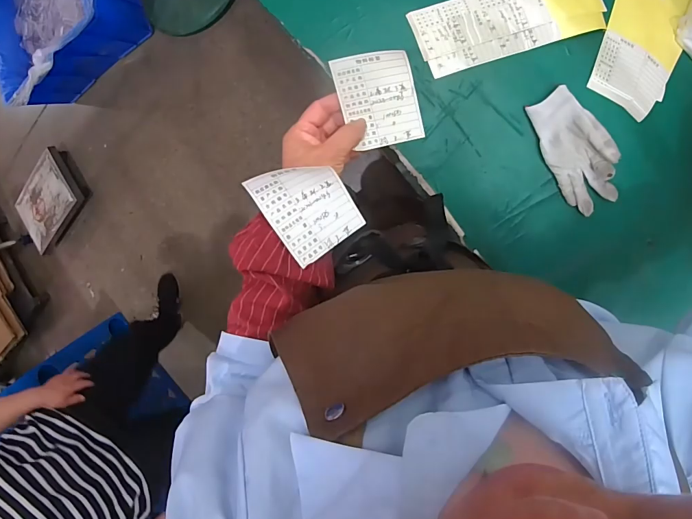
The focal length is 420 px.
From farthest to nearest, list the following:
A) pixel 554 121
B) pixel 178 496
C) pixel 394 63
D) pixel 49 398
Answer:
pixel 49 398
pixel 554 121
pixel 394 63
pixel 178 496

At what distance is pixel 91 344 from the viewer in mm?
1439

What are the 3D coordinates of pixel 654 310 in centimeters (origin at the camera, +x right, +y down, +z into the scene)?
(51.1, 8.8, 55.6)

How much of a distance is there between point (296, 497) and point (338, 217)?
234 millimetres

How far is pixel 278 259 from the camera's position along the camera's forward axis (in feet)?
1.126

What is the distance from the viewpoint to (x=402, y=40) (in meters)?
0.501

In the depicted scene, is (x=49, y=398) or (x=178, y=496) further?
(x=49, y=398)

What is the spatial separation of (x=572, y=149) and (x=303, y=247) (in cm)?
39.1

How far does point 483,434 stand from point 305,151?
0.857 feet

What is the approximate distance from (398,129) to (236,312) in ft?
0.740

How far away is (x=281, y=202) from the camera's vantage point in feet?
1.127

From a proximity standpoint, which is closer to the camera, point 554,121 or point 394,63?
point 394,63

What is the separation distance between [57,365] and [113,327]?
1.209ft

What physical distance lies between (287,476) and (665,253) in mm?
643

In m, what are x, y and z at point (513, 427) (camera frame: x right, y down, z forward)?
(0.091, 0.092, 0.203)

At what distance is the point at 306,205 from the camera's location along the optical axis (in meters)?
0.350

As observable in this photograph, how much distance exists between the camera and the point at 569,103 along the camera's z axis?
1.516 ft

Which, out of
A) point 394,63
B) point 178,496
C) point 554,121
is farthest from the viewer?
point 554,121

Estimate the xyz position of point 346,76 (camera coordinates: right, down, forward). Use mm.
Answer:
(0, -165, 354)

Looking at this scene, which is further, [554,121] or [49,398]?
[49,398]

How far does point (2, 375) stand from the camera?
1.957 meters

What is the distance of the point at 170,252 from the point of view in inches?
61.65

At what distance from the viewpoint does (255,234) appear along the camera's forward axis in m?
0.349
